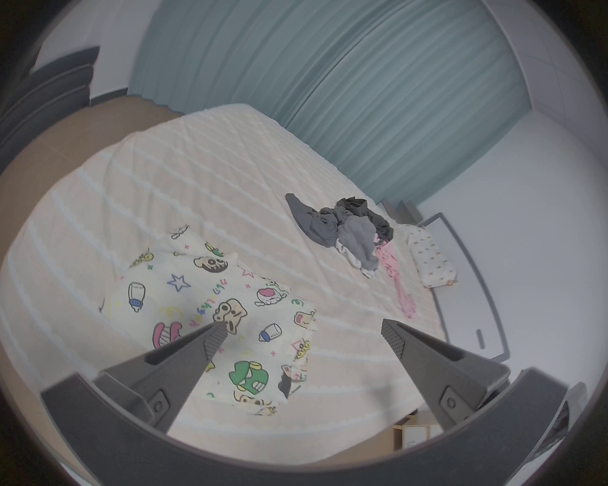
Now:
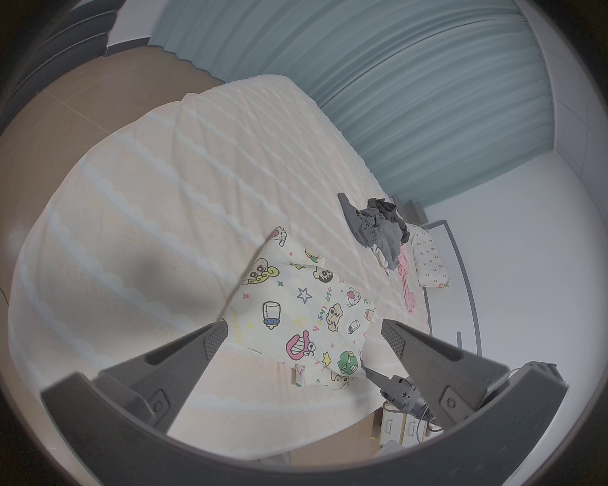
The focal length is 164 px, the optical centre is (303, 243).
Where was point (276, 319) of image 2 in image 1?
[140, 301]
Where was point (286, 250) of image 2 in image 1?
[180, 242]
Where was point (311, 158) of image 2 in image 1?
[252, 165]
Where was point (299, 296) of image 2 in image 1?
[171, 283]
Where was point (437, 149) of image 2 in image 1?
[413, 142]
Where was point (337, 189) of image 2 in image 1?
[286, 191]
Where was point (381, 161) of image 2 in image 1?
[359, 166]
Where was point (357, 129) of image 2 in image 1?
[327, 140]
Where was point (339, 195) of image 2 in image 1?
[287, 196]
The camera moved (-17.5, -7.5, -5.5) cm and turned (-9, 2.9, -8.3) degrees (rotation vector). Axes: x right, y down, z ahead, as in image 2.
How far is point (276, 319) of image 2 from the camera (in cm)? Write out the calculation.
In image 1: (140, 301)
Lens distortion: too large to triangulate
Estimated depth ≈ 19.1 cm
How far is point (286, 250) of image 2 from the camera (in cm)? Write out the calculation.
In image 1: (180, 242)
Lens distortion: too large to triangulate
Estimated depth ≈ 26.6 cm
